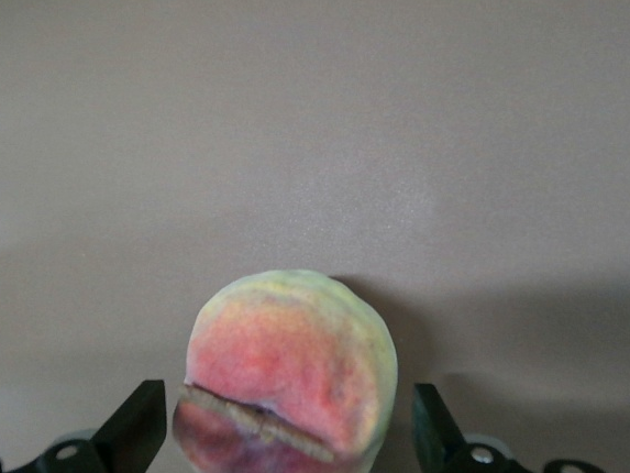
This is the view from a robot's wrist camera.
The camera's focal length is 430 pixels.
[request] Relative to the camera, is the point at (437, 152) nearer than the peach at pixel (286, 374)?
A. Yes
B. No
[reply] B
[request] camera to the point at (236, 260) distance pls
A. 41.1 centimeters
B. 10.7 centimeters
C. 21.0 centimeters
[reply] C
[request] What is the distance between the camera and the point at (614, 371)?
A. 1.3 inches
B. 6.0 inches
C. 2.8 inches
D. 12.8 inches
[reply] B
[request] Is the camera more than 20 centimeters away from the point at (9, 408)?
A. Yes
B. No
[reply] A
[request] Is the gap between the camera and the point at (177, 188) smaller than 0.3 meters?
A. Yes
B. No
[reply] A
